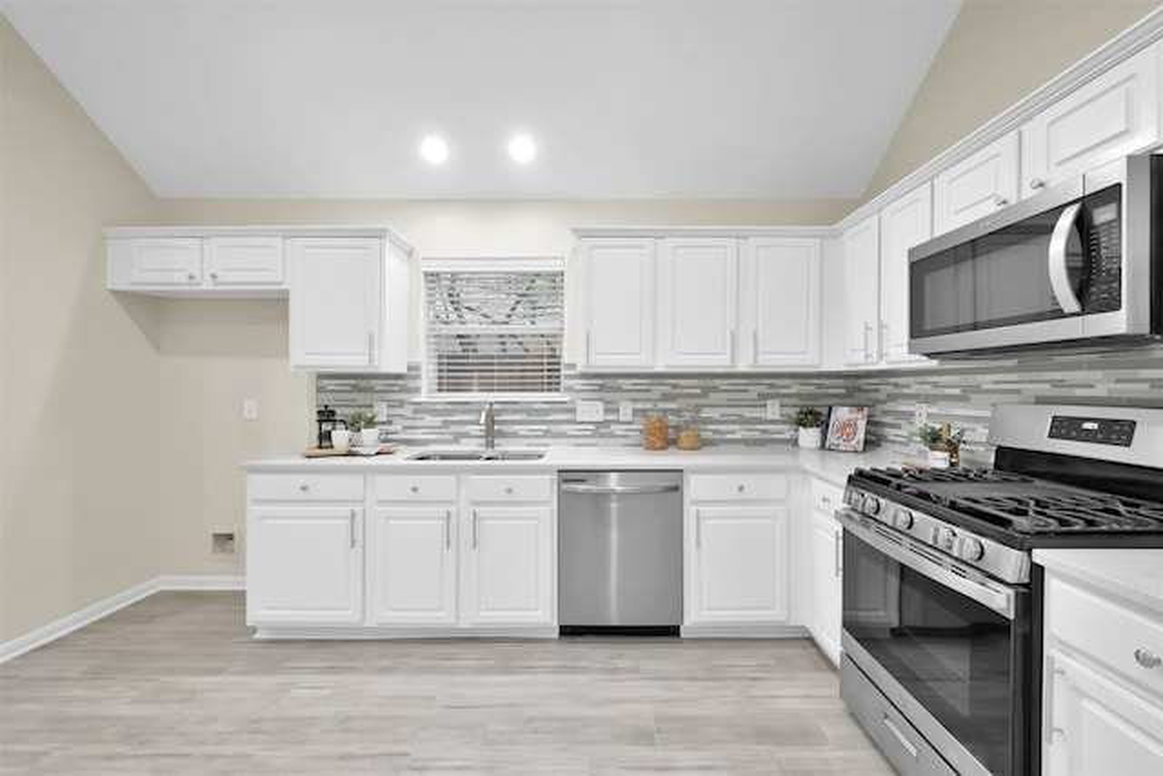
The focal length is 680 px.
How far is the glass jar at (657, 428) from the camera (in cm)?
397.3
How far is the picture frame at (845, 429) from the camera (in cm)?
389.8
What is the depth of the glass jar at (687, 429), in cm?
413.1
